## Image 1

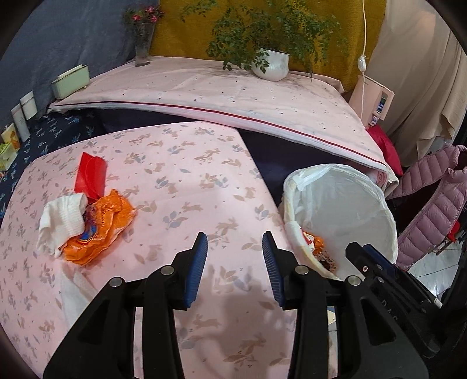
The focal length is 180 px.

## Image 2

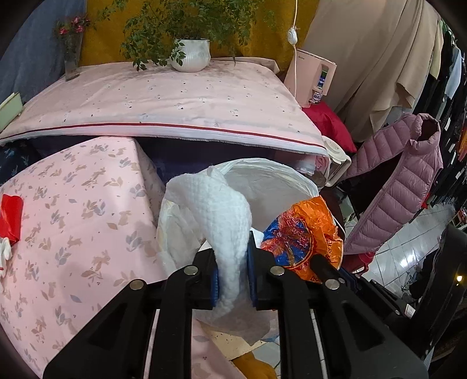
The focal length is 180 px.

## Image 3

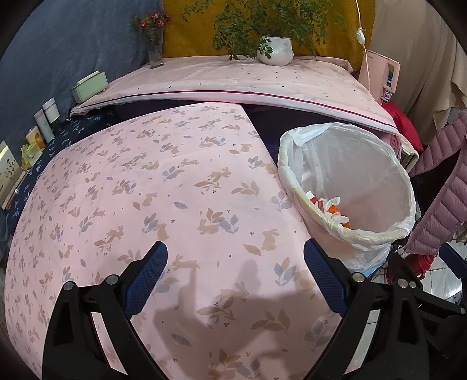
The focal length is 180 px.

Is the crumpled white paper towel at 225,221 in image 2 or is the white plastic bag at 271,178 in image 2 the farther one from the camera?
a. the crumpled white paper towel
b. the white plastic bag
b. the white plastic bag
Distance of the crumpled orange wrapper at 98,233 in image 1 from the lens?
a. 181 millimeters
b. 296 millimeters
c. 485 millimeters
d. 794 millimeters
a. 181 millimeters
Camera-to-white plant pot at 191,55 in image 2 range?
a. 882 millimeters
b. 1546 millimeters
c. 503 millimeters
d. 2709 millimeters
c. 503 millimeters
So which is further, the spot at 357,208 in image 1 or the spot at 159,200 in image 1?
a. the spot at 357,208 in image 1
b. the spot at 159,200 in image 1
a. the spot at 357,208 in image 1
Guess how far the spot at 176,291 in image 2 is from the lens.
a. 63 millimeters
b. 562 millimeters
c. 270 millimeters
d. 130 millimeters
a. 63 millimeters
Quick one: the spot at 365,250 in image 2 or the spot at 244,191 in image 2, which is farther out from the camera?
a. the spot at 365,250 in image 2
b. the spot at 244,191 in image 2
a. the spot at 365,250 in image 2
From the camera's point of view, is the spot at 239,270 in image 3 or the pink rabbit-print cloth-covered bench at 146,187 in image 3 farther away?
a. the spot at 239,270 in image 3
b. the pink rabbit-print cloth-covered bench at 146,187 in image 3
b. the pink rabbit-print cloth-covered bench at 146,187 in image 3
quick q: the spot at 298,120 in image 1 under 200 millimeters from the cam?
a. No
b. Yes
a. No
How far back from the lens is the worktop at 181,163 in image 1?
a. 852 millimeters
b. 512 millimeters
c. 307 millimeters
c. 307 millimeters
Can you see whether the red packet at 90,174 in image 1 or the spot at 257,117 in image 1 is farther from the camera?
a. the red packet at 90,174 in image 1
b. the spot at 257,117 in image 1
b. the spot at 257,117 in image 1
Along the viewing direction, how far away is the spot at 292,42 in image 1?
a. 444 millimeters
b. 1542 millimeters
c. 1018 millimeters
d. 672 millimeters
a. 444 millimeters
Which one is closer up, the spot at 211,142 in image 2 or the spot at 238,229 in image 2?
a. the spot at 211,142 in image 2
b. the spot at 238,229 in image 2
b. the spot at 238,229 in image 2
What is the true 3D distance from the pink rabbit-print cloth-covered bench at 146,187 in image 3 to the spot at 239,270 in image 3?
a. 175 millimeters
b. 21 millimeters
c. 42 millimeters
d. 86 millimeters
a. 175 millimeters
